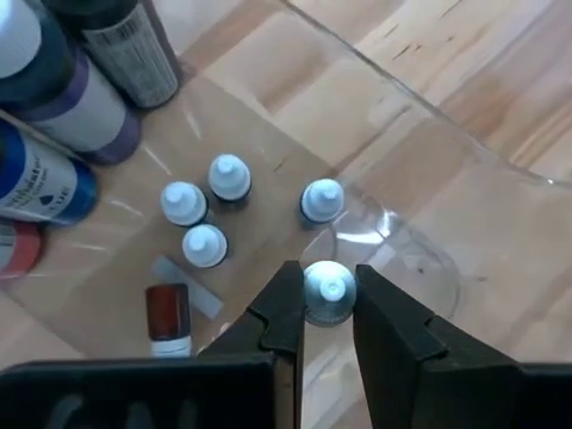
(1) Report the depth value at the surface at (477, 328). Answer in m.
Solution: 0.196 meters
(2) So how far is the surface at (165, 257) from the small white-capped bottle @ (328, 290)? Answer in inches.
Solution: 4.7 inches
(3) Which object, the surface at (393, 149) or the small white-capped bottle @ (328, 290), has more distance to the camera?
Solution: the surface at (393, 149)
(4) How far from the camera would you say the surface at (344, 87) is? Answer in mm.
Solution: 212 millimeters
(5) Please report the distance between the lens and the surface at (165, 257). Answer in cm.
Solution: 19.5 centimeters
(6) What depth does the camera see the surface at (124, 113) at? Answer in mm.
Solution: 178 millimeters
